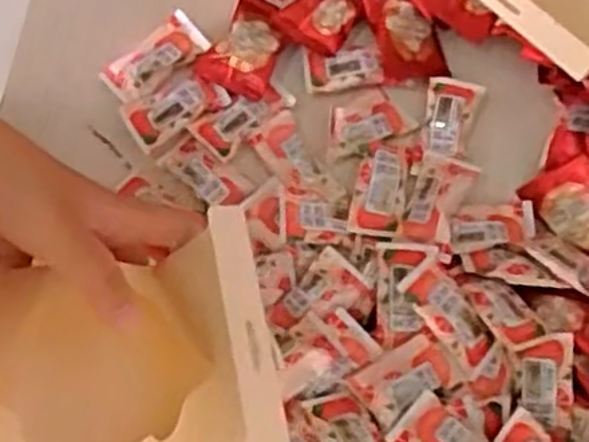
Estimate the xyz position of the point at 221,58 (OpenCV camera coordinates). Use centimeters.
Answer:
(-5.1, -11.4, 58.4)

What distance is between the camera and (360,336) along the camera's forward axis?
1.749 ft

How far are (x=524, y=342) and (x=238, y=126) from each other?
231 millimetres

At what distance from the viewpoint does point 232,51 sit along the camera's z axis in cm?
58.5

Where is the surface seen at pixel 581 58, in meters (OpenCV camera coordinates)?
(0.166, -0.095, 0.502)

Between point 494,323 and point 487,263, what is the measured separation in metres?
0.05

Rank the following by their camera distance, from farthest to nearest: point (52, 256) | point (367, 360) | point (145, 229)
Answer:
1. point (367, 360)
2. point (145, 229)
3. point (52, 256)

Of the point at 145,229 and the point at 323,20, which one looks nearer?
the point at 145,229

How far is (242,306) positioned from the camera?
35.1cm

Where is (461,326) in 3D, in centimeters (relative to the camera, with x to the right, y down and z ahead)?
(10.2, 6.5, 53.4)

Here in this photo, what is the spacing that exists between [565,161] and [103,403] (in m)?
0.36

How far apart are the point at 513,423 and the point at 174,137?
283 mm

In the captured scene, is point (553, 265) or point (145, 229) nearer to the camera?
point (145, 229)

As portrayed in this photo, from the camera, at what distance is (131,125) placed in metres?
0.57

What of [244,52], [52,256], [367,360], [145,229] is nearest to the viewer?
[52,256]

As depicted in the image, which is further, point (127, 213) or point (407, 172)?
point (407, 172)

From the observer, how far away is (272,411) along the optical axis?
1.111 feet

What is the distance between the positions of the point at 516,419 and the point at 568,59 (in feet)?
0.70

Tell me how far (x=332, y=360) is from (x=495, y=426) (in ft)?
0.35

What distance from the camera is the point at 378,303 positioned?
548mm

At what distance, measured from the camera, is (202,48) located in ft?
1.95

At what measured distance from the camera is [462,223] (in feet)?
1.89

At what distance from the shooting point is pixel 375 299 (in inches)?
21.86
